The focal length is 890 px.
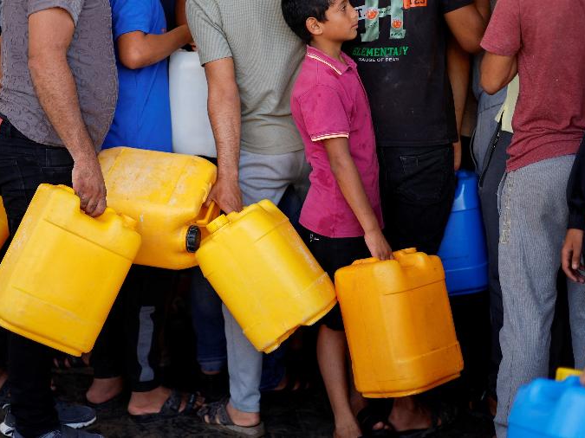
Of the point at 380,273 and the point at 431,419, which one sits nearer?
the point at 380,273

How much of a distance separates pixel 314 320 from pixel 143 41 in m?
1.19

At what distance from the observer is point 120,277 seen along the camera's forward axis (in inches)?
114

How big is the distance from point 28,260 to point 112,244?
27 cm

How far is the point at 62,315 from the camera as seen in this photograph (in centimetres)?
284

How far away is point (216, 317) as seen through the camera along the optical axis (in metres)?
3.79

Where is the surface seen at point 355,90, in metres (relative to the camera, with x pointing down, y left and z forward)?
(-0.44, -0.22, 3.08)

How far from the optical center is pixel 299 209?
349cm

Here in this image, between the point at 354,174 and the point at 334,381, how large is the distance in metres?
0.86

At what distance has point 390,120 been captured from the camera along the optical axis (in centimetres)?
323

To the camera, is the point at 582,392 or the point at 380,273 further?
the point at 380,273

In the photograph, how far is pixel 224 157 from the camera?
320cm

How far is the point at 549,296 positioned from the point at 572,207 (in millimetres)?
470

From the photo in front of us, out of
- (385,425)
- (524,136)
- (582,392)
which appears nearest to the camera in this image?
(582,392)

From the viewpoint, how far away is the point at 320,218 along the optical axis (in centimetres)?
317

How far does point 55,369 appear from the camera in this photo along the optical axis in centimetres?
402

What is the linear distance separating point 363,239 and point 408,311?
40cm

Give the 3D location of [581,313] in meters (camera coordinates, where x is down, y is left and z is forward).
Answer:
(0.32, -0.97, 3.03)

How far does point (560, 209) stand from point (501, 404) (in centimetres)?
70

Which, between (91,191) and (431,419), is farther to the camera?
(431,419)

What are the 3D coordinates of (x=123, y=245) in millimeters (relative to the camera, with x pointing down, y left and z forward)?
(86, 548, 2872)

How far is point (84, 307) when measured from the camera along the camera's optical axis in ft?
9.41

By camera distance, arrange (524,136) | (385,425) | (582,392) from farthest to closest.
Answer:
(385,425)
(524,136)
(582,392)
